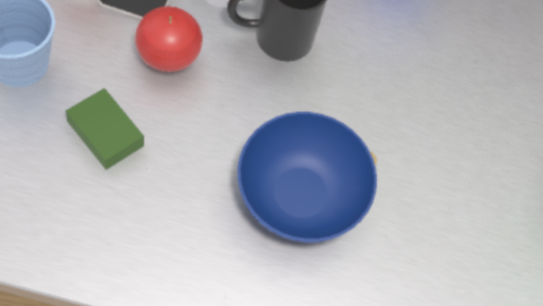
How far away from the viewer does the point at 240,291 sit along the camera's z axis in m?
0.884

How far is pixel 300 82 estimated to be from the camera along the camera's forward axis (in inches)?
38.92

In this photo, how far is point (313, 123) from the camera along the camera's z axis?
0.925 m

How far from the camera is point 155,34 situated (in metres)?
0.922

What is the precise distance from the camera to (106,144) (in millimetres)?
904

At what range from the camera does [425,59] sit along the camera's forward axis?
3.356 feet

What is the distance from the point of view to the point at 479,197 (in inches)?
37.69
